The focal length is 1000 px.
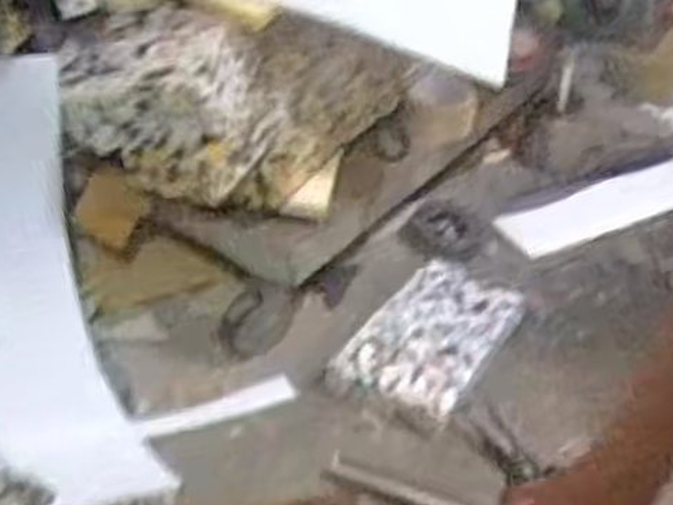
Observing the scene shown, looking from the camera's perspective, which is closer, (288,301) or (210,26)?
(210,26)

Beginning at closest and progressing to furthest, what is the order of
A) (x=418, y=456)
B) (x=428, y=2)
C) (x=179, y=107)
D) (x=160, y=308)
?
1. (x=179, y=107)
2. (x=418, y=456)
3. (x=160, y=308)
4. (x=428, y=2)

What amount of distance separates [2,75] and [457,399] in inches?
24.97

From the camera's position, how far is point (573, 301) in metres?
1.447

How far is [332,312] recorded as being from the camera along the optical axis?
1.328m

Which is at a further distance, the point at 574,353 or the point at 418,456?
the point at 574,353

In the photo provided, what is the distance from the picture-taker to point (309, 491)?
110.3cm

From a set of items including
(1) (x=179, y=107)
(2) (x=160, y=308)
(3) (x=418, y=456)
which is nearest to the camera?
(1) (x=179, y=107)

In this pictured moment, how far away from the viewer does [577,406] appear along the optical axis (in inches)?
50.18

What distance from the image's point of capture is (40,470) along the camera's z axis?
1040 millimetres

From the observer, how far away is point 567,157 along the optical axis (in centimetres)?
172.3

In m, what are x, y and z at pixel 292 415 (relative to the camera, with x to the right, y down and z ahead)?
(-0.051, 0.191, 1.177)

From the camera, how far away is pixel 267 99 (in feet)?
3.773

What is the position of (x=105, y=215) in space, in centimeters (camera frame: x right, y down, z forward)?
(-28.3, -4.6, 122.0)

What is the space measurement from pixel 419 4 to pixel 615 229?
1.558 ft

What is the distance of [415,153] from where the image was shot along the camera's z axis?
1.375m

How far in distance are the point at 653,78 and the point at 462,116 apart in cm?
65.5

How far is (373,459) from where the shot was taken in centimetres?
115.0

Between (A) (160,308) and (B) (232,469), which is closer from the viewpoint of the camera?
(B) (232,469)

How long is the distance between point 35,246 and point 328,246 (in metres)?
0.353

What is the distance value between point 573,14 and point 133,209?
0.982 m

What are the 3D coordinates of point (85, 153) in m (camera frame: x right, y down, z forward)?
(-0.288, -0.114, 1.139)

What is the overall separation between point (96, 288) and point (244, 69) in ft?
1.116
